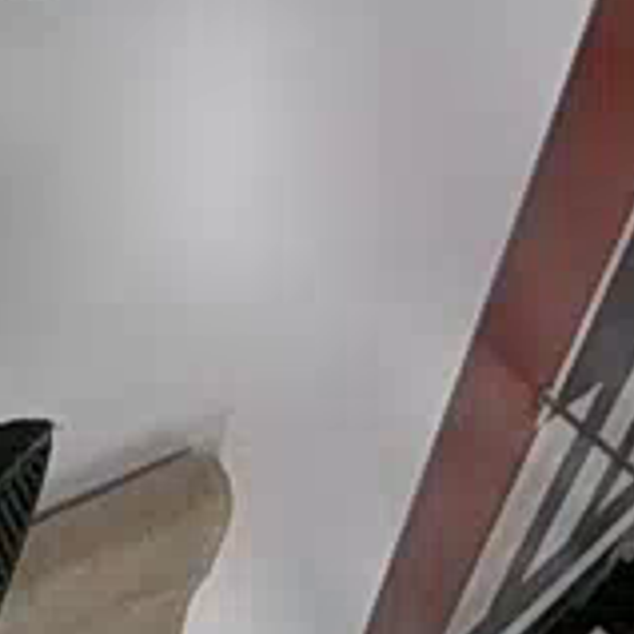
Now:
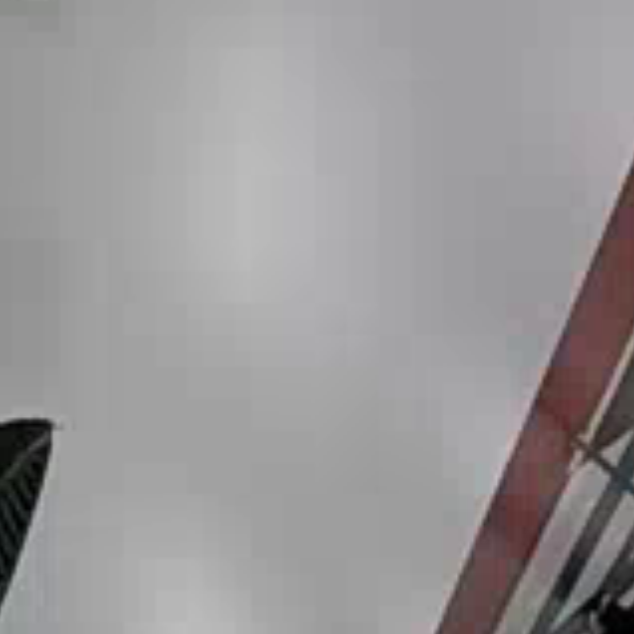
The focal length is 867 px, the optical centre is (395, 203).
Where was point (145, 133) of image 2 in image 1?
[54, 105]
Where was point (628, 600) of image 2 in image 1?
[598, 548]
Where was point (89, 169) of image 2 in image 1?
[2, 138]
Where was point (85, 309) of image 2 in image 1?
[8, 267]
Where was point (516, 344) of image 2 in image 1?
[442, 297]
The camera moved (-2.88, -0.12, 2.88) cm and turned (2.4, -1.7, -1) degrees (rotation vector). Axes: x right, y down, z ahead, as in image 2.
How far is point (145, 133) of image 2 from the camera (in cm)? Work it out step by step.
Same point in image 1: (54, 105)
Lens distortion: small
With the camera's turn undone = (54, 105) rotated by (-2.4, 1.7, 1) degrees = (86, 137)
Shift in x = 86 - 145 = -59 px
Pixels from centre = 86 - 395 = -309 px
Depth = (focal length * move right - pixels from centre * move ahead) / shift = (867 * (-2.88) - (-309) * 2.88) / (-59) = (-2496.96 - (-889.92)) / (-59) = -1607.04 / (-59) = 27.2 cm
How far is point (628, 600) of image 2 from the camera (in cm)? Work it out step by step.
Same point in image 1: (598, 548)
Lens distortion: small
With the camera's turn undone = (598, 548) rotated by (-2.4, 1.7, 1) degrees = (623, 597)
Shift in x = 623 - 628 = -5 px, too small to triangulate
Depth by eye: about 626.6 cm
